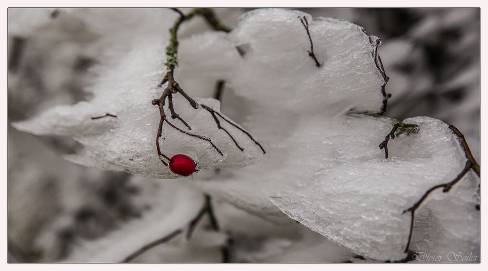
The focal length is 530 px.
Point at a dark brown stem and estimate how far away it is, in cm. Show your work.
Location: (446, 185)
Opposite edges: (405, 251), (468, 146)
Apparent size = √((468 - 405)² + (251 - 146)²) = 122 px
Real size ≈ 5.0 cm
Distance from the camera = focal length × real size / apparent size = 530 × 5.0 / 122 = 21.7 cm
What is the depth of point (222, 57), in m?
0.283
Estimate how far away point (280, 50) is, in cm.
26.2
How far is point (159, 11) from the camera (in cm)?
29.6
